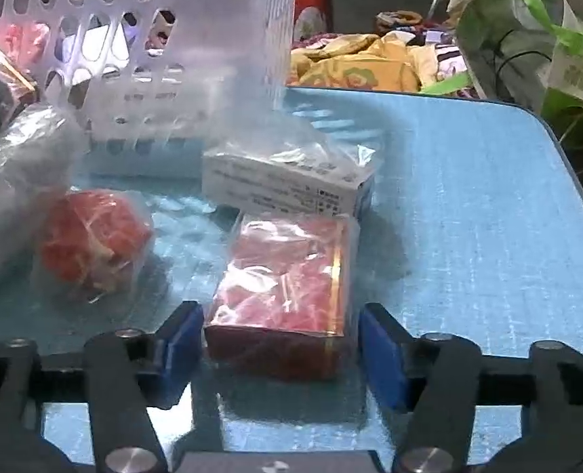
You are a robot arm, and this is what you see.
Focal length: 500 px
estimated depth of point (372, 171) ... 7.8 in
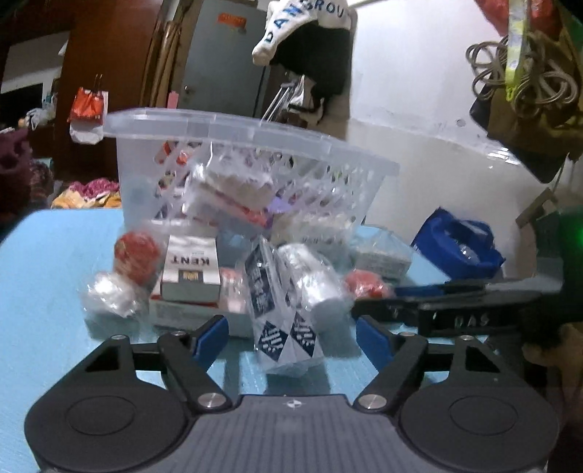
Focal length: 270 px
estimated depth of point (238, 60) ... 79.4 in
